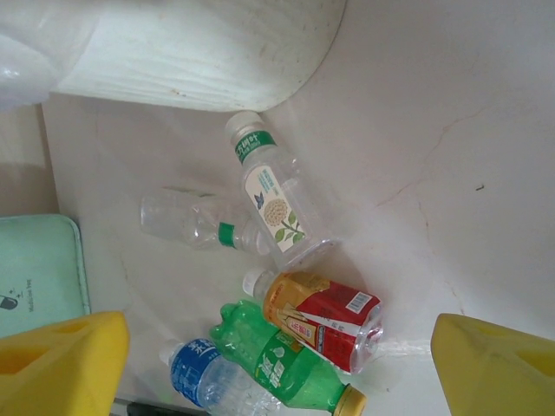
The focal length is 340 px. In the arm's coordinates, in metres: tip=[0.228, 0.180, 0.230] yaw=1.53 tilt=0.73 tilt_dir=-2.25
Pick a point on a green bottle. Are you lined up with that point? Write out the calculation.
Green bottle: pixel (303, 380)
Where the gripper would land if it went straight down: (438, 238)
Offset right in the picture ≈ -0.095 m
Offset up in the picture ≈ -0.129 m
Picture right, in the arm's axes = (cos(yaw), sin(yaw)) = (cos(1.53), sin(1.53)) = (0.041, 0.999)
Picture up, in the arm's axes = (-sin(yaw), cos(yaw)) = (-0.999, 0.041)
Move = offset right · picture right + offset up · picture up = -0.095 · (0.041, 0.999) + (-0.129) · (-0.999, 0.041) = (0.125, -0.100) m
New position = tip + move = (0.228, 0.180) + (0.125, -0.100) = (0.353, 0.080) m
Length of the move = √(0.125² + (-0.100)²) = 0.160 m
Lined up (within 0.02 m)? 0.160 ≥ 0.02, so no
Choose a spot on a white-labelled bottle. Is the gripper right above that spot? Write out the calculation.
White-labelled bottle: pixel (205, 221)
Where the gripper would land if it went straight down: (438, 238)
Offset right in the picture ≈ -0.216 m
Offset up in the picture ≈ 0.003 m
Picture right, in the arm's axes = (cos(yaw), sin(yaw)) = (cos(1.53), sin(1.53)) = (0.041, 0.999)
Picture up, in the arm's axes = (-sin(yaw), cos(yaw)) = (-0.999, 0.041)
Move = offset right · picture right + offset up · picture up = -0.216 · (0.041, 0.999) + 0.003 · (-0.999, 0.041) = (-0.012, -0.216) m
New position = tip + move = (0.228, 0.180) + (-0.012, -0.216) = (0.216, -0.036) m
Length of the move = √((-0.012)² + (-0.216)²) = 0.216 m
Lined up (within 0.02 m)? 0.216 ≥ 0.02, so no
